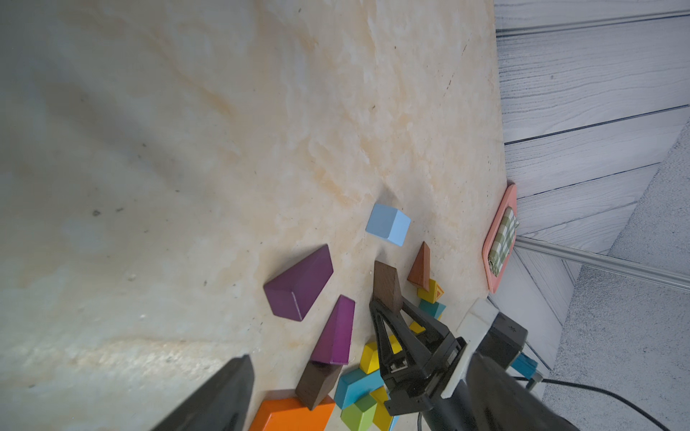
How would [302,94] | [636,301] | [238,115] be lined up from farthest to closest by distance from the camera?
[636,301] > [302,94] > [238,115]

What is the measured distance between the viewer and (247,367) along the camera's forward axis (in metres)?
0.090

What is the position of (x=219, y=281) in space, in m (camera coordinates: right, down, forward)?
(-0.085, 0.031, 0.154)

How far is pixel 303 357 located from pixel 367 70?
24.6 centimetres

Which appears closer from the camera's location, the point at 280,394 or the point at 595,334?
the point at 280,394

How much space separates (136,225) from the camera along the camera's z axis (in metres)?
0.118

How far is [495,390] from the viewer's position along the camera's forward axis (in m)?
0.077

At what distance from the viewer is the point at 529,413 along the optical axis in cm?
6.4

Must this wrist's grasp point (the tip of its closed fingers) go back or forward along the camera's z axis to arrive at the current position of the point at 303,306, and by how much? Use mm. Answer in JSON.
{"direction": "forward", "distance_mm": 87}

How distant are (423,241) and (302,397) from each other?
237 millimetres

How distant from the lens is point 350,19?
7.09 inches

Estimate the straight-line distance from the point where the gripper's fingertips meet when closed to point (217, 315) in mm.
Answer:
109

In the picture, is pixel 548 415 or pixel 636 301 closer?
pixel 548 415

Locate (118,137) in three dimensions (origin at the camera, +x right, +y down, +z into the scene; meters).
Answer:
(-0.104, -0.038, 0.107)

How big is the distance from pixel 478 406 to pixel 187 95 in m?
0.181

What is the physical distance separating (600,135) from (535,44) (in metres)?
0.236

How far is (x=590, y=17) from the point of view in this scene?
0.336 meters

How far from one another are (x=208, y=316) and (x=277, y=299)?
44 mm

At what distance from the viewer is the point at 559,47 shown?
0.374 meters

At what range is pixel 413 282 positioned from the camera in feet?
1.125

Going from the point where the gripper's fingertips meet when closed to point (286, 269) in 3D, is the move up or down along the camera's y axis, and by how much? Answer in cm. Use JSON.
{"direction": "up", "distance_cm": 2.0}

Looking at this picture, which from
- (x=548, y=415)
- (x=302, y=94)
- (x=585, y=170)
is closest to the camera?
(x=548, y=415)

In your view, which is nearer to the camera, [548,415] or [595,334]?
[548,415]

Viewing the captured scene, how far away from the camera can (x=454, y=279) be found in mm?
506

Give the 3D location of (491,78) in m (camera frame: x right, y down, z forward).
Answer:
(0.230, -0.235, 0.404)

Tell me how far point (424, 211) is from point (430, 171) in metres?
0.052

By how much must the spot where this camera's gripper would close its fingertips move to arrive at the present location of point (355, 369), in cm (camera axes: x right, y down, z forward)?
(0.2, 11.3, 20.3)
